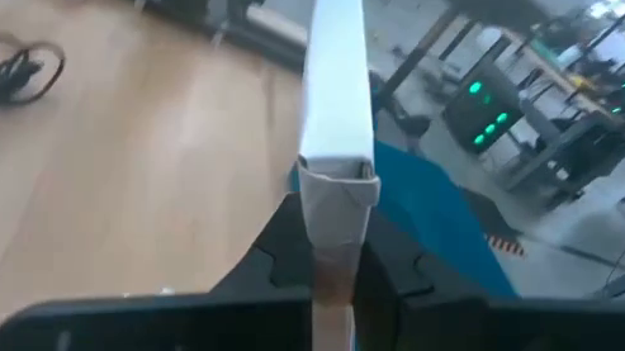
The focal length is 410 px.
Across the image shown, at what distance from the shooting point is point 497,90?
3337 millimetres

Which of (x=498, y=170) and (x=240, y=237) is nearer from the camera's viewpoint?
(x=240, y=237)

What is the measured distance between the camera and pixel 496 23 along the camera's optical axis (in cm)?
44.4

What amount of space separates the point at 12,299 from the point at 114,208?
0.088m

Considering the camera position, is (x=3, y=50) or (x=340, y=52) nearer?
(x=340, y=52)

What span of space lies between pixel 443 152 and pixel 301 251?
3250mm

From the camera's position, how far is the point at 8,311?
219 millimetres

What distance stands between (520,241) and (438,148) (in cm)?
85.3

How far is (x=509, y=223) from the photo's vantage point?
2.909m

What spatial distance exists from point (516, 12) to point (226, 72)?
13.17 inches

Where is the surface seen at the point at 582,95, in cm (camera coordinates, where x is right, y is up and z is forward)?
(199.1, 59.2, 306.9)

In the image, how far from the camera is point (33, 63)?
31.2 cm

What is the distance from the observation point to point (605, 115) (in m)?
3.026

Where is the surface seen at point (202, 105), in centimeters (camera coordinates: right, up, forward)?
(-12.0, 7.6, 43.9)

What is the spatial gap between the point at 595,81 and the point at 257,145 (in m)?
3.928

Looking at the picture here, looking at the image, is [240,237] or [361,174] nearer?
[361,174]

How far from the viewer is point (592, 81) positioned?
3441 millimetres

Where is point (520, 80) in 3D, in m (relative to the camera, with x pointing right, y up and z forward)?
(1.861, 0.855, 3.708)

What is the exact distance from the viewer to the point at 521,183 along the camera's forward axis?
3.403 m

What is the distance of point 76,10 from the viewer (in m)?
0.436

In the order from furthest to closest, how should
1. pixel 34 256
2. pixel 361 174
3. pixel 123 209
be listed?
pixel 123 209
pixel 34 256
pixel 361 174

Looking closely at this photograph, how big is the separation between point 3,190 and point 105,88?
0.150 m

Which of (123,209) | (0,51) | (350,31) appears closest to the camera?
(350,31)
